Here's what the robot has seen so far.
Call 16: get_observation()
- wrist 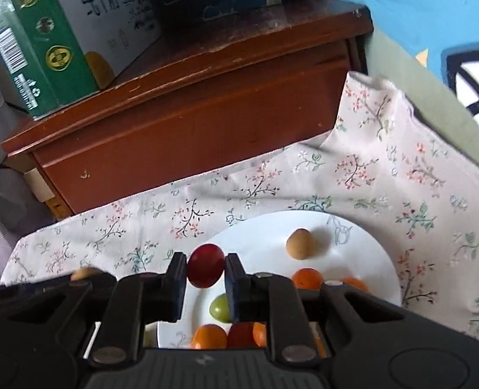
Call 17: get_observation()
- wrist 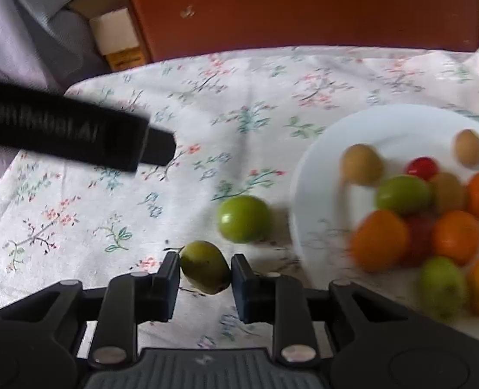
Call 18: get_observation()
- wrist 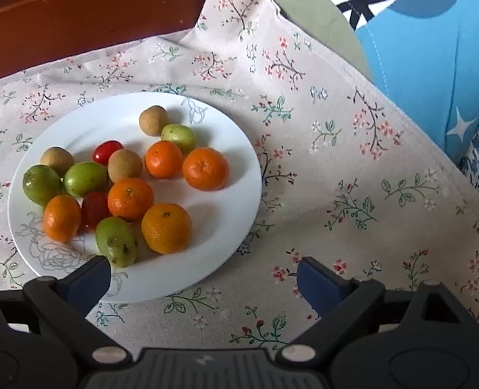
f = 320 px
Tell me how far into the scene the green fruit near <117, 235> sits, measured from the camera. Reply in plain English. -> Close to 190mm.
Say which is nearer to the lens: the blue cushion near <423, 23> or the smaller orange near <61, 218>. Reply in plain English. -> Looks like the blue cushion.
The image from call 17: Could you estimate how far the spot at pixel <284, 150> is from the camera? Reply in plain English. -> About 246mm from the camera.
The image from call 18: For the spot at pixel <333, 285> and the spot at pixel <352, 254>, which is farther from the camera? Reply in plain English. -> It's the spot at pixel <352, 254>.
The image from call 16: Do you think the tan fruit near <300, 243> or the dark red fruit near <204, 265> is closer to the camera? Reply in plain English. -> The dark red fruit is closer to the camera.
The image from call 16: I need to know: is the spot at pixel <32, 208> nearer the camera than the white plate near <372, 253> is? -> no
